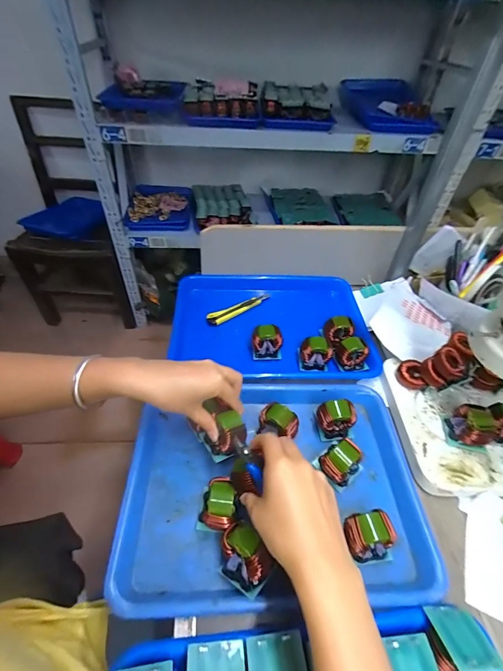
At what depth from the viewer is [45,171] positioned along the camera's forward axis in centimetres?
154.1

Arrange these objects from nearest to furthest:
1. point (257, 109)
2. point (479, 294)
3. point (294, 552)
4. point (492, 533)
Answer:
point (294, 552), point (492, 533), point (479, 294), point (257, 109)

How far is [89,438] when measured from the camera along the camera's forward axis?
3.960ft

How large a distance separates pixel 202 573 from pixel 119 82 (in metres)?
1.569

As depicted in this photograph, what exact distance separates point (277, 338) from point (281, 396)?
9.5 cm

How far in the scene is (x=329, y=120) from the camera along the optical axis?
40.61 inches

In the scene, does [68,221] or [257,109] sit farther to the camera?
[68,221]

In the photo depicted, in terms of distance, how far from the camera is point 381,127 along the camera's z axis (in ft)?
3.416

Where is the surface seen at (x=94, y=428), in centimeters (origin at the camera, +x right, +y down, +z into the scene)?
(-59.4, 35.2, 121.7)

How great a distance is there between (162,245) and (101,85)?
25.10 inches

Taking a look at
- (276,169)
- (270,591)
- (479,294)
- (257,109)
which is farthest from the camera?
(276,169)

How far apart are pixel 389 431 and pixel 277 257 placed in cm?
129.3

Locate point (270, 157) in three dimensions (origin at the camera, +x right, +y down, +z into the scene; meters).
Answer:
(0.070, -0.657, 1.191)

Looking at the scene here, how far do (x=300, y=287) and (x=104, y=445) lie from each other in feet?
3.230

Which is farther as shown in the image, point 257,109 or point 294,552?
point 257,109

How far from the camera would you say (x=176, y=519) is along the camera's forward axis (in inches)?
14.19

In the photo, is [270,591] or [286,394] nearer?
[270,591]

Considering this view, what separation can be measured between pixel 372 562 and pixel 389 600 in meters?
0.037

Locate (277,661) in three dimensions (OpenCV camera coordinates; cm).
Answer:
(2.0, 25.6, 25.3)

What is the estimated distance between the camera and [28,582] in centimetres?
37.1

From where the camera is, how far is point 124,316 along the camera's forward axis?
1.769m

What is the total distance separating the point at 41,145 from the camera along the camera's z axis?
1468 millimetres

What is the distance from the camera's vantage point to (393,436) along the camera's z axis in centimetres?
43.2
